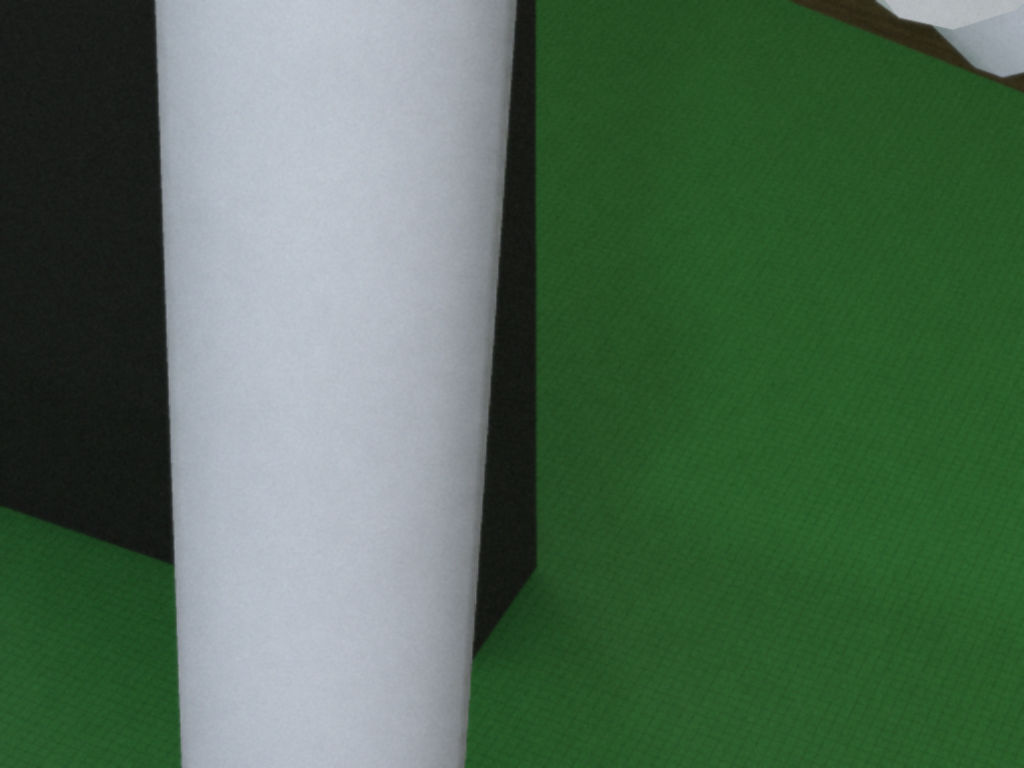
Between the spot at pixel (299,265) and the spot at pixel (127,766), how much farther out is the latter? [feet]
5.9
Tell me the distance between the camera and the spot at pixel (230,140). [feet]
1.3
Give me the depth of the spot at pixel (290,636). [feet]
1.5
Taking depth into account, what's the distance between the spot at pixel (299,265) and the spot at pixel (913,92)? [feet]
9.3
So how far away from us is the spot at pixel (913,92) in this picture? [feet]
10.3
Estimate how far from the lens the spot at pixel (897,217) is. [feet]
9.5
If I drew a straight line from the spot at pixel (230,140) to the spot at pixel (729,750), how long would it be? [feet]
6.1
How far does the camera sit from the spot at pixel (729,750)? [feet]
7.2
